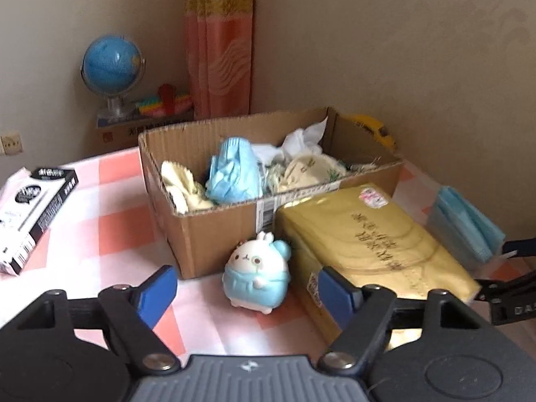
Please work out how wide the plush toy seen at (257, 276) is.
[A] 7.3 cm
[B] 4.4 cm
[B] 4.4 cm
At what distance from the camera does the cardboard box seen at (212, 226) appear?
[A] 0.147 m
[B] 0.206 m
[B] 0.206 m
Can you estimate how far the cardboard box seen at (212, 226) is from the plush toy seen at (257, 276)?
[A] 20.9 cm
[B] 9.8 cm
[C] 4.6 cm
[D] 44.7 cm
[C] 4.6 cm
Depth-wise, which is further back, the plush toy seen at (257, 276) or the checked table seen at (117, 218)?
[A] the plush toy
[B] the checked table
[B] the checked table
